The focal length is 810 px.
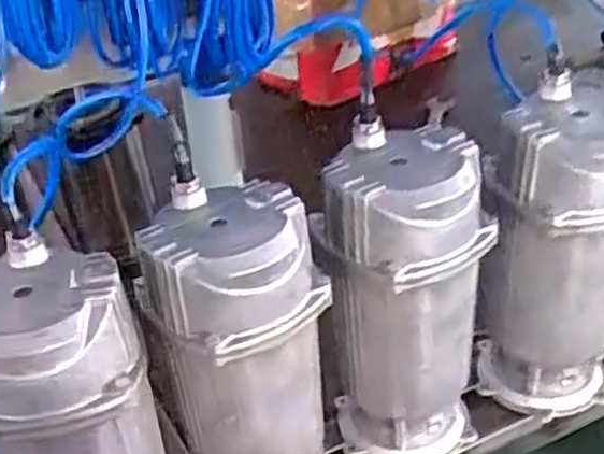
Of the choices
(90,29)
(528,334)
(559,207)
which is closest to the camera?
(559,207)

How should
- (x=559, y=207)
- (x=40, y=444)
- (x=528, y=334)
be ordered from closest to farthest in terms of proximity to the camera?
(x=40, y=444)
(x=559, y=207)
(x=528, y=334)

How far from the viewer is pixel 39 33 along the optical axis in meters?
0.943

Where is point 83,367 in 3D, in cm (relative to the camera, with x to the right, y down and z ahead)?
(-14.2, 9.1, 51.3)

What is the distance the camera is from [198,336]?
57.7 cm

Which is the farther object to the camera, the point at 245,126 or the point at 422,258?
the point at 245,126

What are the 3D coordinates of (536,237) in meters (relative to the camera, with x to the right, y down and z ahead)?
(0.196, 0.010, 0.689)

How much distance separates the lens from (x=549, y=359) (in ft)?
2.515

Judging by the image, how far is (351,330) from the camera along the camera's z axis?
69.4 centimetres

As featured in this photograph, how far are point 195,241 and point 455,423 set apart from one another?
13.87 inches

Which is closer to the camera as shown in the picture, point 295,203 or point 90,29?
point 295,203

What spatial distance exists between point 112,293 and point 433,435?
14.83 inches

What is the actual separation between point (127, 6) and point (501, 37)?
83.8 centimetres

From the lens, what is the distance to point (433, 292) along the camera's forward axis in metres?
0.654

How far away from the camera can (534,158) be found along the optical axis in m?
0.673

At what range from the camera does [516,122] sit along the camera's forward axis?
2.250ft

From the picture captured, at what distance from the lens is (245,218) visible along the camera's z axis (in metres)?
0.598

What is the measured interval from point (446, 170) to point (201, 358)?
243 mm

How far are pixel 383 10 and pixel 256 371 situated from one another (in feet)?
3.044

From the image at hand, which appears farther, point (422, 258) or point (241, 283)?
point (422, 258)

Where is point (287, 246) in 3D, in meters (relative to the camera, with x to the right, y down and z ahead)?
(-0.011, 0.015, 0.571)

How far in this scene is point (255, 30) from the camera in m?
0.925

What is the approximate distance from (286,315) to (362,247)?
9.4 centimetres
